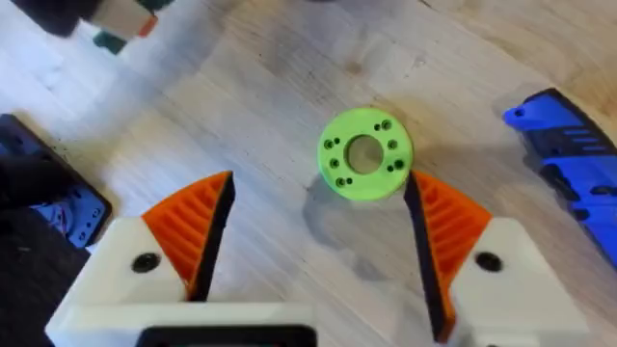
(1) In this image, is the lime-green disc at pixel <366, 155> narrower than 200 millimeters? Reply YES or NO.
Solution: YES.
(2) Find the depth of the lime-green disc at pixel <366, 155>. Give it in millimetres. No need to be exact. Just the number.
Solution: 344
